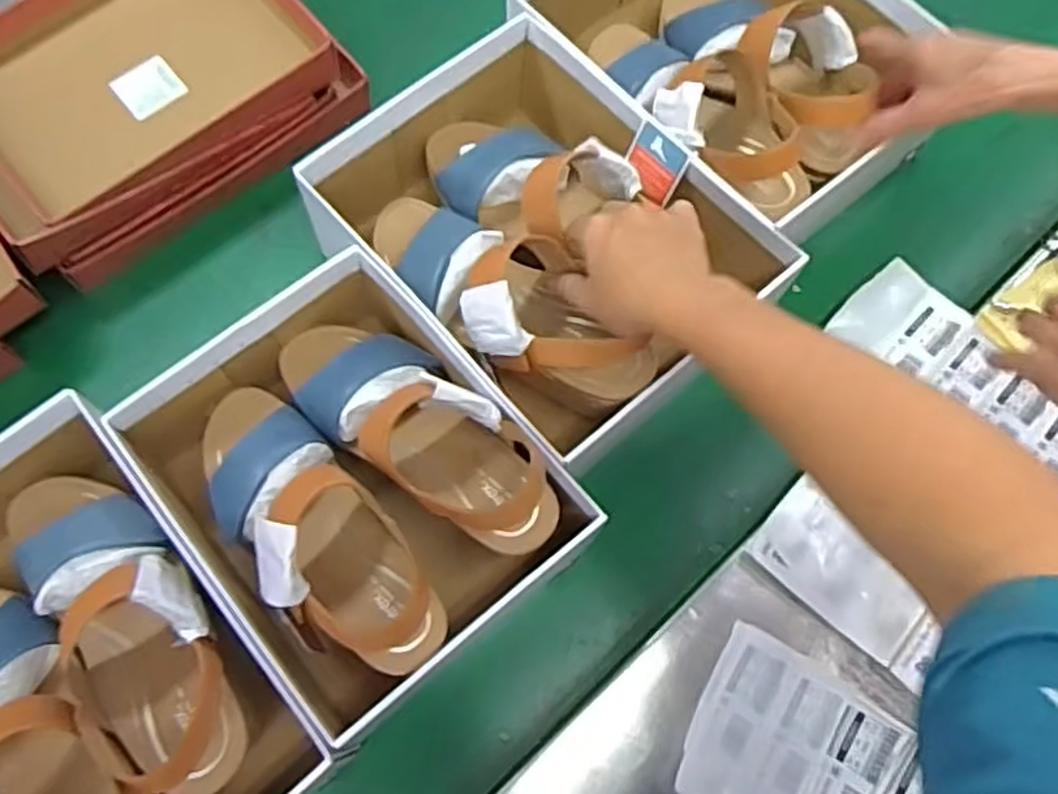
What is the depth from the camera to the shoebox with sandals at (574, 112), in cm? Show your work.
Edges: (380, 105), (694, 380)
Real size parallel to the image plane ≈ 32.2 cm
Size in the image = √((694 − 380)² + (380 − 105)²) = 417 px
Focal length ≈ 790 px
Distance from the camera = focal length × real size / size in the image = 790 × 32.2 / 417 = 61.0 cm
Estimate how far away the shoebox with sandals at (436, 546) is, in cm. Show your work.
Edges: (211, 340), (472, 642)
Real size parallel to the image plane ≈ 27.6 cm
Size in the image = √((472 − 211)² + (642 − 340)²) = 399 px
Distance from the camera = focal length × real size / size in the image = 790 × 27.6 / 399 = 54.6 cm
